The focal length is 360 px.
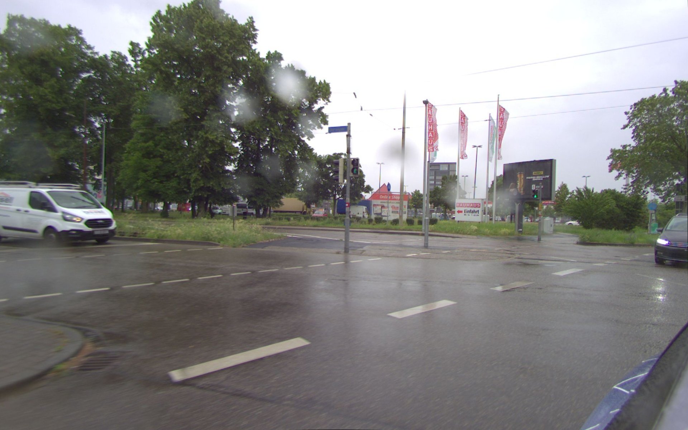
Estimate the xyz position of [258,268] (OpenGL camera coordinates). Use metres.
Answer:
(-1.98, -1.36, -8.78)

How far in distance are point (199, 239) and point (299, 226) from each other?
13.4m

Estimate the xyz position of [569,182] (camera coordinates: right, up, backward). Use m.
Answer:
(34.80, 4.06, -53.87)

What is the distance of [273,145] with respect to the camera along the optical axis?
138 ft

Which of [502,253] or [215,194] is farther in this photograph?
[215,194]

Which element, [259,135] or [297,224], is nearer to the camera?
[297,224]

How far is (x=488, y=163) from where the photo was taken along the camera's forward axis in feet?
126

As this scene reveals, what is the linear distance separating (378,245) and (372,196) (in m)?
21.7

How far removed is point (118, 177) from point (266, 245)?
96.4 ft

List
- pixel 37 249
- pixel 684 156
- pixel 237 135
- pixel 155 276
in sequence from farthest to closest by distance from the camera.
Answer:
pixel 237 135 > pixel 684 156 > pixel 37 249 > pixel 155 276

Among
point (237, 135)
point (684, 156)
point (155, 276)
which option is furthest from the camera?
point (237, 135)

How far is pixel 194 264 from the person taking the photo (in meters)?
9.09

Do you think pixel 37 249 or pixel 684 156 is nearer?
pixel 37 249

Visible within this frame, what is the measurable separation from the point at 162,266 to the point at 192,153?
27461 millimetres

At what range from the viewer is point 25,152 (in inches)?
1700

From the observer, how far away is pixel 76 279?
7165mm

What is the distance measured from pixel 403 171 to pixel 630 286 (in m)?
20.2

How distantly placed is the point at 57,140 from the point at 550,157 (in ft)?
166

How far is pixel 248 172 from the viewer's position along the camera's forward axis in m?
40.7

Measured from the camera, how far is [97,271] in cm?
799

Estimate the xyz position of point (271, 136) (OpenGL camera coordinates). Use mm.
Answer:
(-8237, 8654, -43067)

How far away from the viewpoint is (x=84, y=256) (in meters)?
10.1

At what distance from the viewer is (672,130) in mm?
28541
